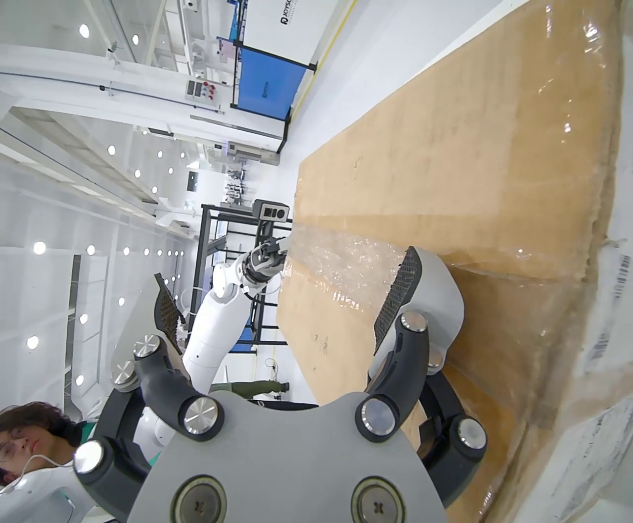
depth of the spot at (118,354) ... 7.8 cm.
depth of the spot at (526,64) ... 7.6 cm.
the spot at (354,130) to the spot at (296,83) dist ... 423.5 cm.
